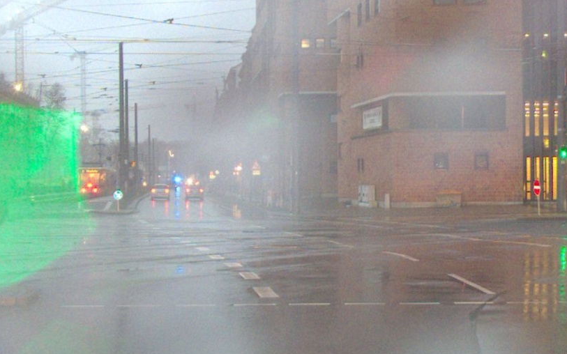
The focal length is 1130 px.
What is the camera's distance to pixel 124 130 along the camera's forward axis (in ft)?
192

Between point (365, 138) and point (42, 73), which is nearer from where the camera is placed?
point (42, 73)

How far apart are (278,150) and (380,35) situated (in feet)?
44.4

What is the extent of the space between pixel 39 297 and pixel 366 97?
60344mm

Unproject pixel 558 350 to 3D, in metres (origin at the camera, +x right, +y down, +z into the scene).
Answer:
(2.49, 1.51, 10.04)

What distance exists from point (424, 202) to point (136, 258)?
58.8ft

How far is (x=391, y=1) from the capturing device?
66.9 metres

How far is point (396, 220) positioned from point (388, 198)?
1395mm

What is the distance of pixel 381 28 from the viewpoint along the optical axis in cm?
7004

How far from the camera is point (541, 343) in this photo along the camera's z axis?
10.3 metres

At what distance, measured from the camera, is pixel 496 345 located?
1005cm

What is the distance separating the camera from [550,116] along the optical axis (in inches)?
2567

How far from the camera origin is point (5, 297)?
47.3 feet

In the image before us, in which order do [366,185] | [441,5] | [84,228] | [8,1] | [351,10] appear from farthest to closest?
[351,10], [366,185], [441,5], [84,228], [8,1]

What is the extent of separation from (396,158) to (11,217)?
5182 centimetres

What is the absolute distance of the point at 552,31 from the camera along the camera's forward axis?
65209 millimetres

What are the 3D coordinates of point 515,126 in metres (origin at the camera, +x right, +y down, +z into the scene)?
(13.74, -2.86, 65.82)

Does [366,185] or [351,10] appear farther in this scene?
[351,10]

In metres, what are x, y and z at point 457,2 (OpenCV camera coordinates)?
(10.34, -9.90, 66.26)

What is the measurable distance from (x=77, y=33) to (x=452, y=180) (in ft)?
184

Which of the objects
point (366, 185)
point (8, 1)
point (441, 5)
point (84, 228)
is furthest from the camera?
point (366, 185)

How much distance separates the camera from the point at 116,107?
5846 centimetres
